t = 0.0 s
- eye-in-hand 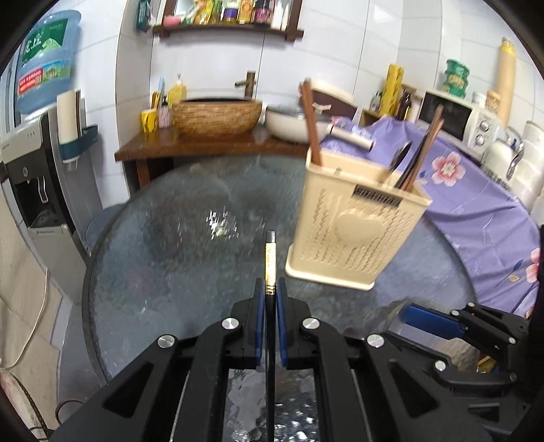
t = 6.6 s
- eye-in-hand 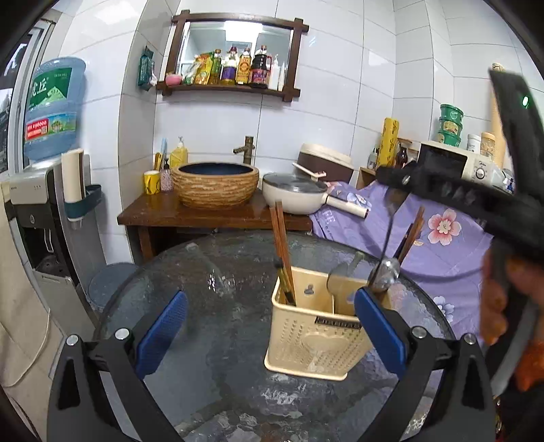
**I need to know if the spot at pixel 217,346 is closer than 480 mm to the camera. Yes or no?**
Yes.

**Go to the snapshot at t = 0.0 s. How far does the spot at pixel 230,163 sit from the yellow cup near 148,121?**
Roughly 610 mm in a straight line.

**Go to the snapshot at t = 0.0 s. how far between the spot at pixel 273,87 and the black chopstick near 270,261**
Around 1169 mm, point to point.

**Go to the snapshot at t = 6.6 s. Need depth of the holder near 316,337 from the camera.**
Close to 213 mm.

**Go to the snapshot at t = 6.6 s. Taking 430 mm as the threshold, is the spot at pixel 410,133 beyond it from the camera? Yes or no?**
Yes.

